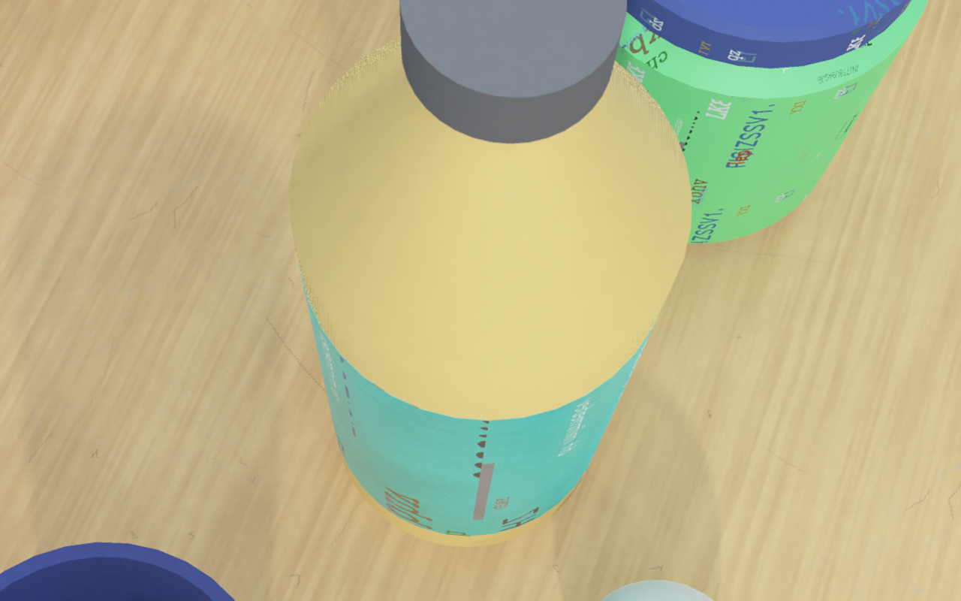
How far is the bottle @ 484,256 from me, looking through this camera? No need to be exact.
8 in.
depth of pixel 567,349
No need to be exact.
9 in.
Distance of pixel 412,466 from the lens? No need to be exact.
12 in.
